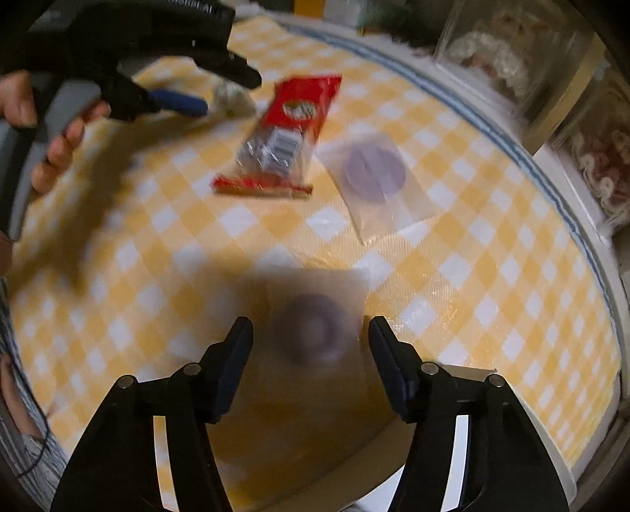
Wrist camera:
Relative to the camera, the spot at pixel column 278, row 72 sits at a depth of 186 mm.
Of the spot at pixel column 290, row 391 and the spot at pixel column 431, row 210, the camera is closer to the spot at pixel column 290, row 391.
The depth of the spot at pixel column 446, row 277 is 128 mm.
